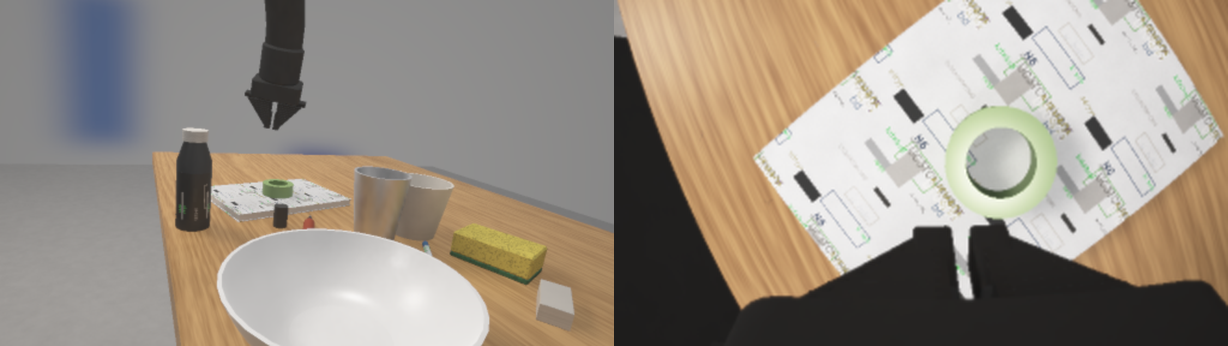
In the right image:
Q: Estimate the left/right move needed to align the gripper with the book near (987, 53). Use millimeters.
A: 23 mm to the right.
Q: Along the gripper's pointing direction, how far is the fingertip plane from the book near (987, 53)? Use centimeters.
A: 11.8 cm.
